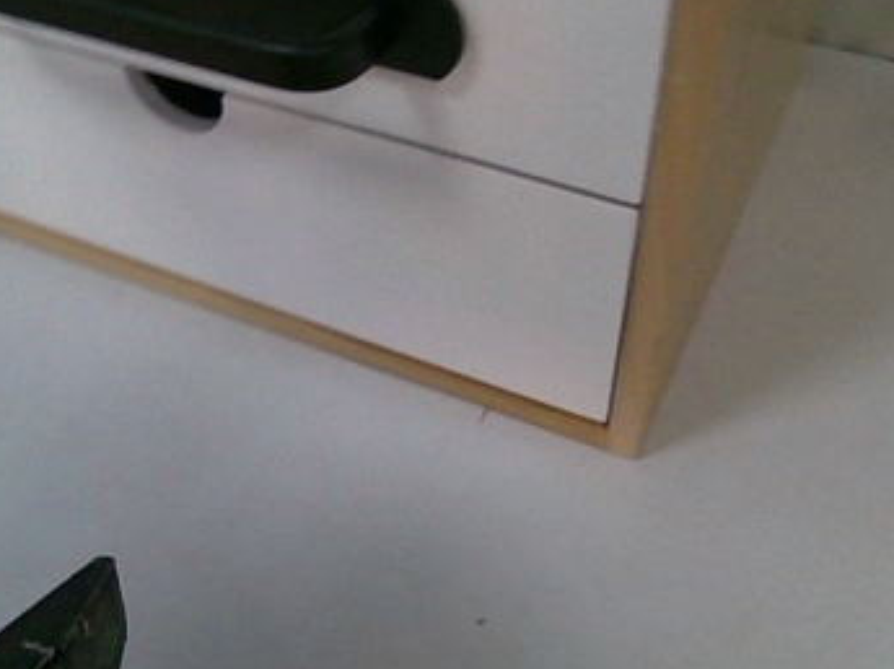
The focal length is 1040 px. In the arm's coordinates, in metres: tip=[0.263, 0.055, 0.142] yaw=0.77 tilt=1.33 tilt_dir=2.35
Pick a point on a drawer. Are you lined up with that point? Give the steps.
Drawer: at (545, 9)
Going straight down, the gripper lands: below the picture
Gap right in the picture ≈ 0.015 m
Gap up in the picture ≈ 0.182 m
Picture right, in the arm's axes = (cos(yaw), sin(yaw)) = (cos(0.77), sin(0.77)) = (0.718, 0.696)
Picture up, in the arm's axes = (-sin(yaw), cos(yaw)) = (-0.696, 0.718)
Move = gap right × picture right + gap up × picture up = 0.015 × (0.718, 0.696) + 0.182 × (-0.696, 0.718) = (-0.116, 0.141) m
New position = tip + move = (0.263, 0.055) + (-0.116, 0.141) = (0.147, 0.196) m
Length of the move = √((-0.116)² + 0.141²) = 0.183 m
Lined up (within 0.02 m)? 0.183 ≥ 0.02, so no
